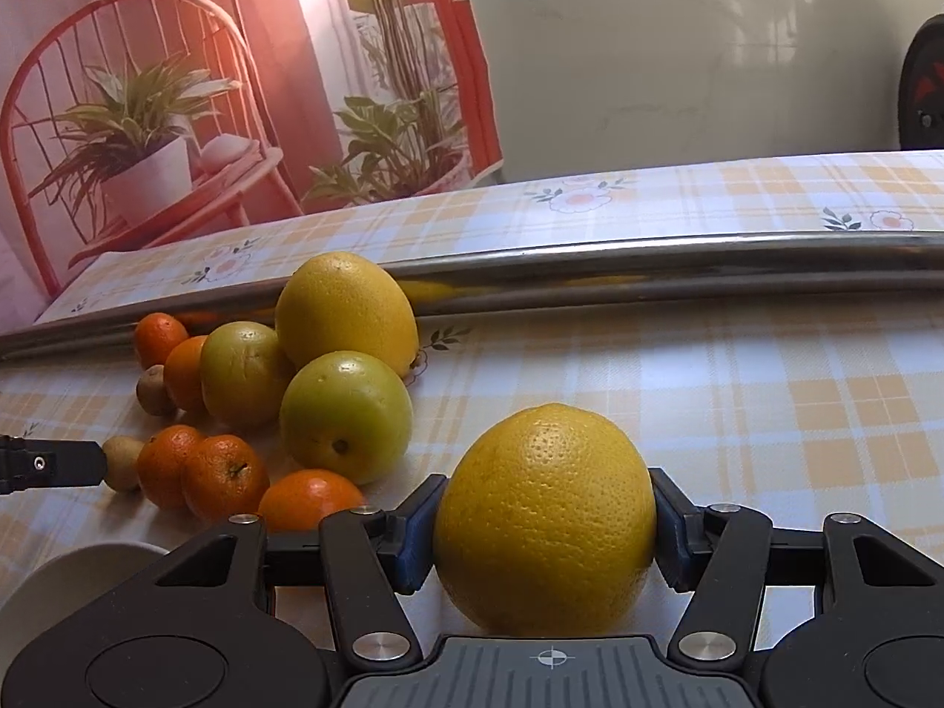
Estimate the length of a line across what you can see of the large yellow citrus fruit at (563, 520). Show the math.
Actual span ≈ 4.5 cm
Edge pixels: (436, 520), (656, 520)
Apparent span = 656 - 436 = 220 px
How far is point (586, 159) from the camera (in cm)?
126.4
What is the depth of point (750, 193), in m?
0.306
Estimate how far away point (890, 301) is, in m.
0.210
